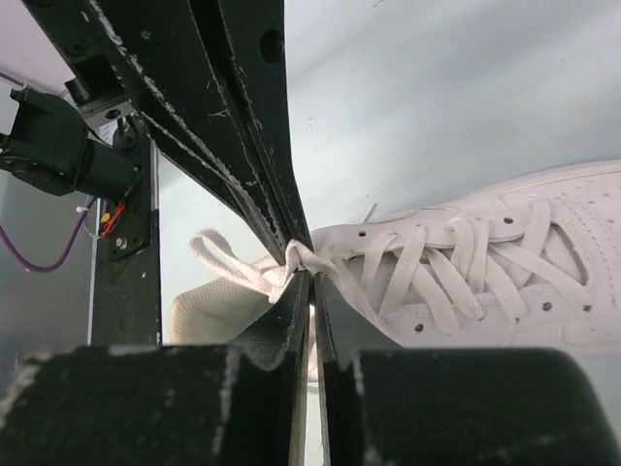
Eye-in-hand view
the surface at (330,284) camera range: 127mm.
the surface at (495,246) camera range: 163mm.
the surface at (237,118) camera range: 114mm.
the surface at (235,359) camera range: 34mm.
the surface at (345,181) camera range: 306mm.
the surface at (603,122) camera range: 218mm.
